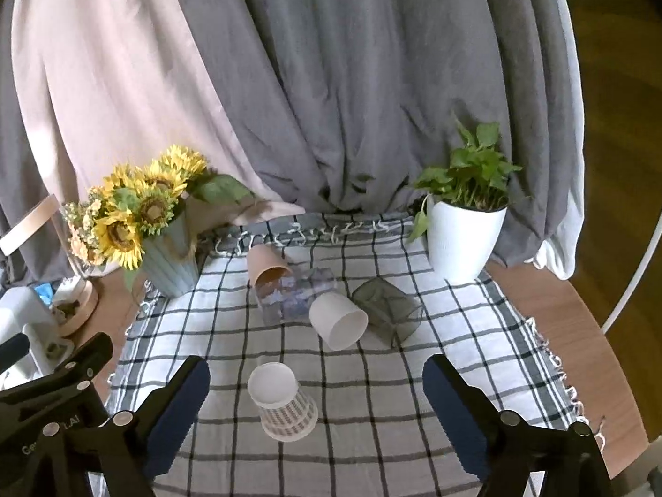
When shrinking the frame from the right edge only, which survives the crop longest, the tan cup seen at column 265, row 266 or the white planter?
The tan cup.
The white planter lands on which side, left or right, if the image is flipped side-to-side?
Left.
